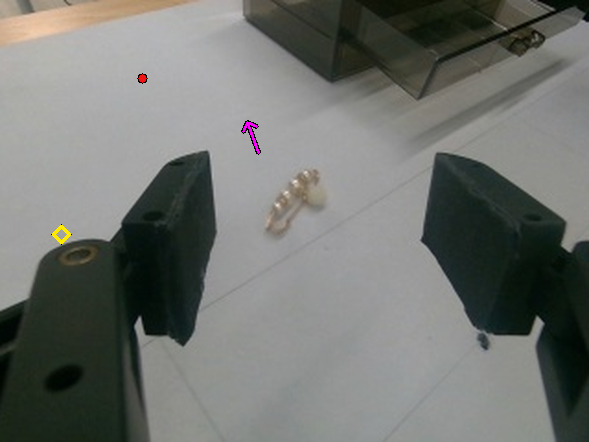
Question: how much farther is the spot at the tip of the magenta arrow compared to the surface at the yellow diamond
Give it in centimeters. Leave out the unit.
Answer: 7.3

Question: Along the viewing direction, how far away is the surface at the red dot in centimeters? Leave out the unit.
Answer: 30.9

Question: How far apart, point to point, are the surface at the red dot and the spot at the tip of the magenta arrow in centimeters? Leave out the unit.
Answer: 9.7

